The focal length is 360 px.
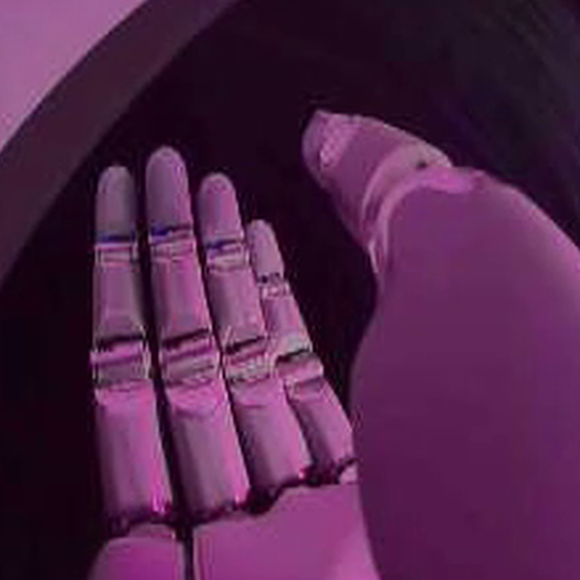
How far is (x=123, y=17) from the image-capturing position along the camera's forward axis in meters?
0.212

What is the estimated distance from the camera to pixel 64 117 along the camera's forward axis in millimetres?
230

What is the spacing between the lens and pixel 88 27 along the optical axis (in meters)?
0.189

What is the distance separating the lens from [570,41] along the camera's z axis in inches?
56.38

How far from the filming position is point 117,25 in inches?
8.81

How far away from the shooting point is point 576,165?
1.124 meters

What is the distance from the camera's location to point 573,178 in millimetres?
1093

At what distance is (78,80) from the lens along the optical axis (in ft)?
0.728
